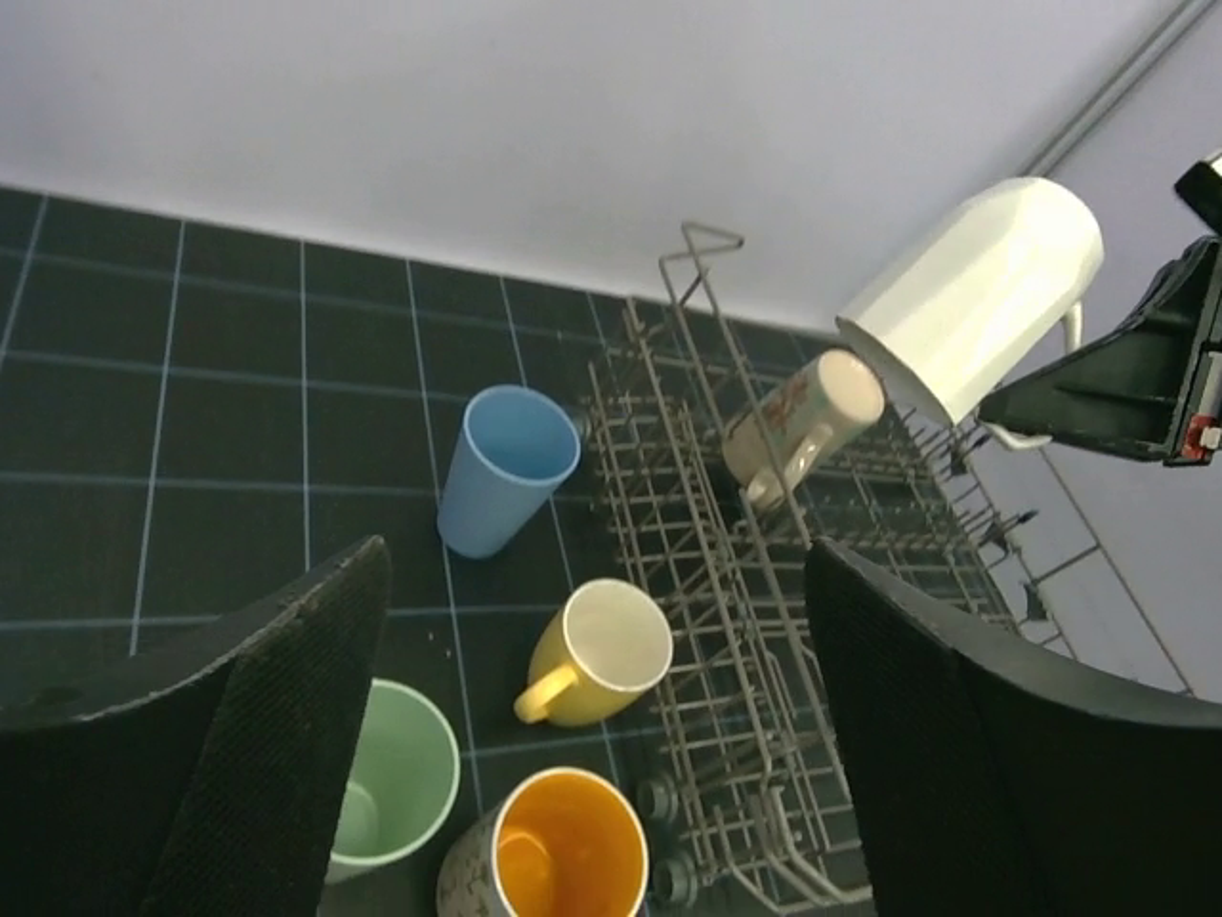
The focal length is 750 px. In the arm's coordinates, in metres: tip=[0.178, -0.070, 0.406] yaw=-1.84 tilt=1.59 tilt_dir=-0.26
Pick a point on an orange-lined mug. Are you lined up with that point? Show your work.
Orange-lined mug: at (558, 851)
Where the gripper would land if lowered straight down: (357, 863)
Gap right in the image ~ 0.133 m
Gap up in the image ~ 0.039 m
Image right, in the arm's axes = (cos(yaw), sin(yaw)) = (cos(-1.84), sin(-1.84)) = (-0.266, -0.964)
Image up, in the arm's axes = (-sin(yaw), cos(yaw)) = (0.964, -0.266)
Move = gap right * image right + gap up * image up = 0.133 * (-0.266, -0.964) + 0.039 * (0.964, -0.266) = (0.002, -0.139) m
Target = tip + move = (0.178, -0.070) + (0.002, -0.139) = (0.180, -0.209) m
Distance to move = sqrt(0.002**2 + (-0.139)**2) = 0.139 m
Lined up (within 0.02 m)? 0.139 >= 0.02, so no
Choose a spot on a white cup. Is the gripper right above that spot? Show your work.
White cup: at (948, 319)
Where the gripper would land if lowered straight down: (357, 863)
Gap right in the image ~ 0.189 m
Gap up in the image ~ 0.195 m
Image right, in the arm's axes = (cos(yaw), sin(yaw)) = (cos(-1.84), sin(-1.84)) = (-0.266, -0.964)
Image up, in the arm's axes = (-sin(yaw), cos(yaw)) = (0.964, -0.266)
Move = gap right * image right + gap up * image up = 0.189 * (-0.266, -0.964) + 0.195 * (0.964, -0.266) = (0.138, -0.234) m
Target = tip + move = (0.178, -0.070) + (0.138, -0.234) = (0.316, -0.304) m
Distance to move = sqrt(0.138**2 + (-0.234)**2) = 0.272 m
Lined up (within 0.02 m)? 0.272 >= 0.02, so no
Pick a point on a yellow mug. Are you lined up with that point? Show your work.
Yellow mug: at (604, 650)
Where the gripper would land if lowered straight down: (357, 863)
Gap right in the image ~ 0.154 m
Gap up in the image ~ 0.170 m
Image right, in the arm's axes = (cos(yaw), sin(yaw)) = (cos(-1.84), sin(-1.84)) = (-0.266, -0.964)
Image up, in the arm's axes = (-sin(yaw), cos(yaw)) = (0.964, -0.266)
Move = gap right * image right + gap up * image up = 0.154 * (-0.266, -0.964) + 0.170 * (0.964, -0.266) = (0.123, -0.194) m
Target = tip + move = (0.178, -0.070) + (0.123, -0.194) = (0.301, -0.264) m
Distance to move = sqrt(0.123**2 + (-0.194)**2) = 0.230 m
Lined up (within 0.02 m)? 0.230 >= 0.02, so no
